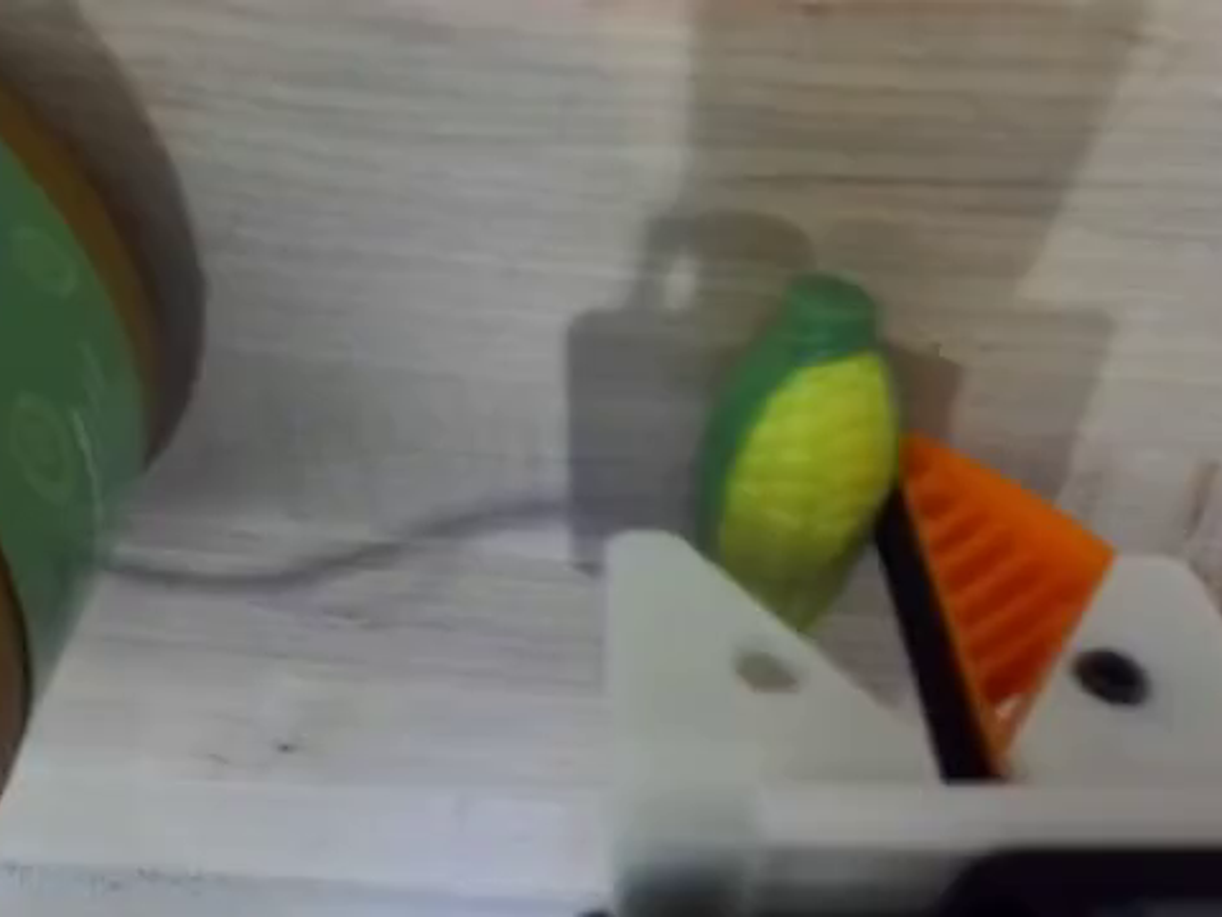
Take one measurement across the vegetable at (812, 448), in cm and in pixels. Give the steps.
True size ≈ 3.8 cm
Edge pixels: (718, 401), (891, 488)
Apparent size = √((891 − 718)² + (488 − 401)²) = 194 px
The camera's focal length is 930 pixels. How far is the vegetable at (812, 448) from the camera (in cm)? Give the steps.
Depth = focal length × true size / apparent size = 930 × 3.8 / 194 = 18.2 cm
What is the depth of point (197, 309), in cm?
18.2
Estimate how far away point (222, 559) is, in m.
0.210
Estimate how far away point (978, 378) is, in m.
0.191
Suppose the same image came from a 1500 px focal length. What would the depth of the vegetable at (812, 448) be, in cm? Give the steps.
Depth = focal length × true size / apparent size = 1500 × 3.8 / 194 = 29.4 cm
